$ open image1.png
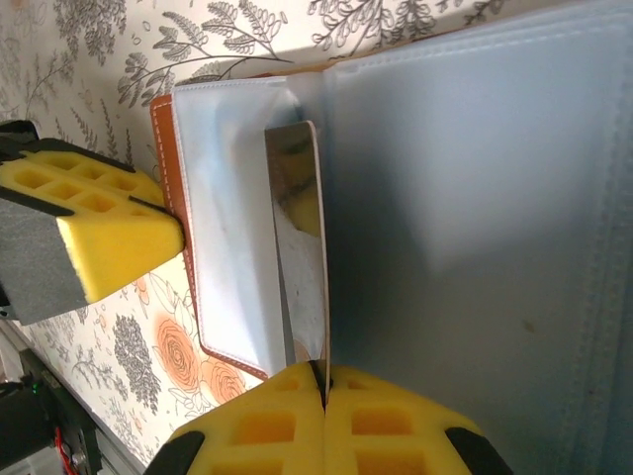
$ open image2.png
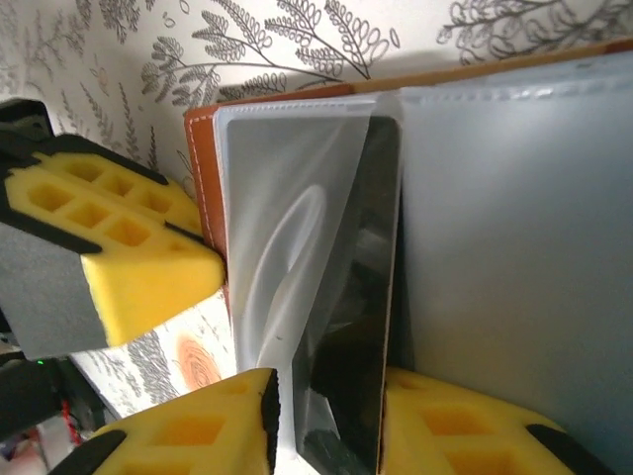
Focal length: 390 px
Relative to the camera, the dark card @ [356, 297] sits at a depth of 8.3cm.
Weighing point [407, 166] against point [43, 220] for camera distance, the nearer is point [407, 166].
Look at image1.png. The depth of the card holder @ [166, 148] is 13.7cm.
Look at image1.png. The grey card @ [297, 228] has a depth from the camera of 8.8cm.
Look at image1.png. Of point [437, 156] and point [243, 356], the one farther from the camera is point [243, 356].
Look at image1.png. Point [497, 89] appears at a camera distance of 7.5cm.
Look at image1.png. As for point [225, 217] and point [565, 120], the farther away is point [225, 217].
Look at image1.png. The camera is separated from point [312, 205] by 8.2cm.
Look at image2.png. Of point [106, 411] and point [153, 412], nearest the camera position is point [153, 412].
